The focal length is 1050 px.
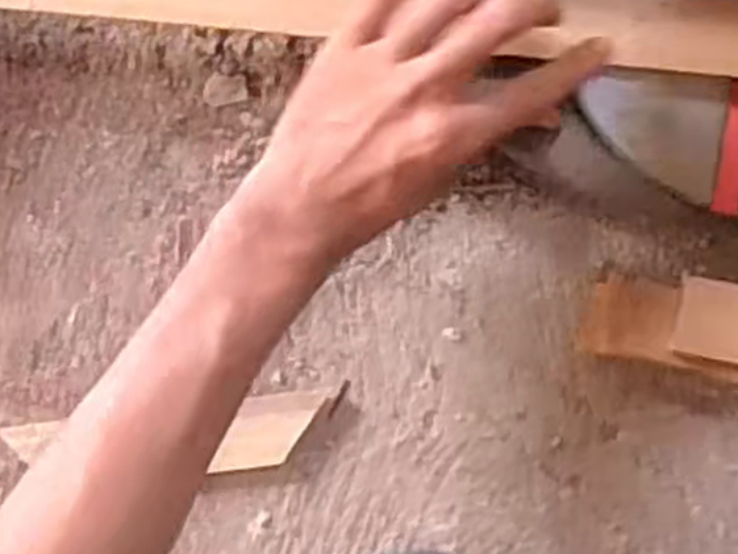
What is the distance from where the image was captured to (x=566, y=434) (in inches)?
21.33

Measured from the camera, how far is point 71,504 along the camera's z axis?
376mm

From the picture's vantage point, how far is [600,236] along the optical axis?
0.527 meters

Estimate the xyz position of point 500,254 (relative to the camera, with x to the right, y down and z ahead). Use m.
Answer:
(0.068, -0.012, 0.536)

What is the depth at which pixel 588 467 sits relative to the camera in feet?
1.774

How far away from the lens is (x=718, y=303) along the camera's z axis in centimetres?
48.9

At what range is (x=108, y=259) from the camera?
55.9 centimetres

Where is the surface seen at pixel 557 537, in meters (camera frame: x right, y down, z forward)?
(0.098, 0.134, 0.546)

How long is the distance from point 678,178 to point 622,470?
0.156 meters

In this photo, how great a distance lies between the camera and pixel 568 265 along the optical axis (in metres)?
0.532

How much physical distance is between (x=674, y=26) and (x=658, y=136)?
50 mm

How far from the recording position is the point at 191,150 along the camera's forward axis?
54.8 cm

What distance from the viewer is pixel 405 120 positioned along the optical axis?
417 mm

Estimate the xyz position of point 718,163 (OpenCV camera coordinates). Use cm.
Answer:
(16.3, -5.3, 47.9)

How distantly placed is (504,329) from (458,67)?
0.562ft
